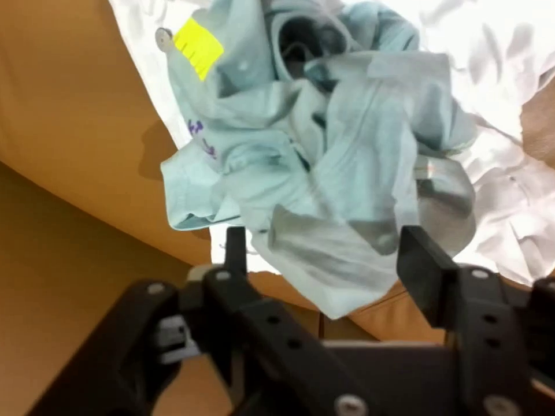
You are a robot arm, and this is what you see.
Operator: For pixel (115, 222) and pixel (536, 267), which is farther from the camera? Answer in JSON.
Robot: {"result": "pixel (115, 222)"}
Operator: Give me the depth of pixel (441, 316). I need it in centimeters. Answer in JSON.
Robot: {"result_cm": 13.7}
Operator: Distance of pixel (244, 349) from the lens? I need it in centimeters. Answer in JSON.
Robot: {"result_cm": 9.8}
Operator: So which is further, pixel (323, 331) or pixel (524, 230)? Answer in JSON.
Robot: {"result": "pixel (323, 331)"}
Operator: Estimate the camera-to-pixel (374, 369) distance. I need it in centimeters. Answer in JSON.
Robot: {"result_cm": 9.1}
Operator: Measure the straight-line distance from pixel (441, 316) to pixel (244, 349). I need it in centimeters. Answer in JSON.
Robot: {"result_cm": 7.1}
